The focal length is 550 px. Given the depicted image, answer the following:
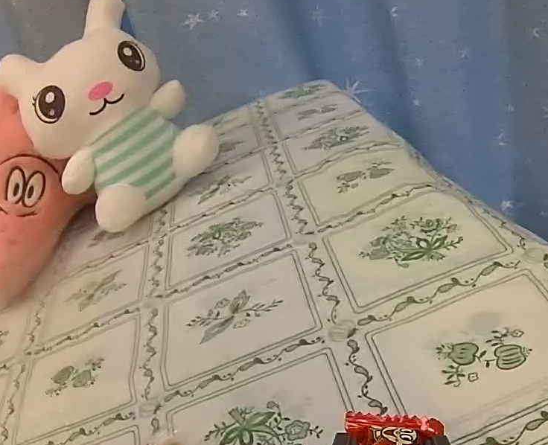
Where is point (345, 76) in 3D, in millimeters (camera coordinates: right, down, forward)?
(81, -180, 663)

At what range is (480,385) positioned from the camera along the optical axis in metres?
0.204

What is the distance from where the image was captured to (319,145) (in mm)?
448

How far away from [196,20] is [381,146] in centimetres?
30.2

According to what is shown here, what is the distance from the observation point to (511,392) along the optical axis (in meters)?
0.195

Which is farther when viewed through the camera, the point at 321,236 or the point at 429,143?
the point at 429,143

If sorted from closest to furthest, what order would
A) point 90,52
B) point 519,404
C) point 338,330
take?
point 519,404 → point 338,330 → point 90,52

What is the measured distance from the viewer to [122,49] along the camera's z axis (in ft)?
1.397

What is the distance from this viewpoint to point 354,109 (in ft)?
1.643

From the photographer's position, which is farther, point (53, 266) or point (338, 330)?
point (53, 266)

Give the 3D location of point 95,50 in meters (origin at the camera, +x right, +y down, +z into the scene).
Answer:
(-0.146, -0.140, 0.418)

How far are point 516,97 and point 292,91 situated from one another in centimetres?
28.5

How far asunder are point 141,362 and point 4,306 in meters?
0.201

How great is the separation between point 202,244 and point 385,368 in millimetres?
184

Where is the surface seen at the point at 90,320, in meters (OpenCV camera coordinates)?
(-0.122, 0.059, 0.351)

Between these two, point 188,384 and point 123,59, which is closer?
point 188,384

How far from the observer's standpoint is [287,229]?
353mm

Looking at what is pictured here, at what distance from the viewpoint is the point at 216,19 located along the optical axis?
1.938ft

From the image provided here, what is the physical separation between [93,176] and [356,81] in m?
0.364

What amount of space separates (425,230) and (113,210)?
239mm

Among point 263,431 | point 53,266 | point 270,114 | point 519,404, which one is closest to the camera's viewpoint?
point 519,404

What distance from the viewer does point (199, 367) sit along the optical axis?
10.72 inches

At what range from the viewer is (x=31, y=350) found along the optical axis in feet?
1.146
